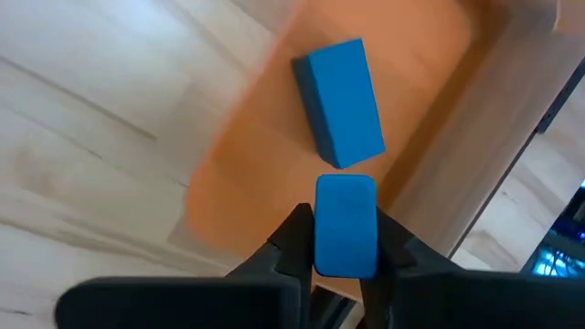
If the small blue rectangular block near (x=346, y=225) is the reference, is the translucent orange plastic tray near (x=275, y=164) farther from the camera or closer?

Farther

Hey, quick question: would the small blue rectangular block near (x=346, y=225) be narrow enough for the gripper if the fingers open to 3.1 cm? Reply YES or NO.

YES

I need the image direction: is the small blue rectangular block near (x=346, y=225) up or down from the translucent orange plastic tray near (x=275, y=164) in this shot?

Down

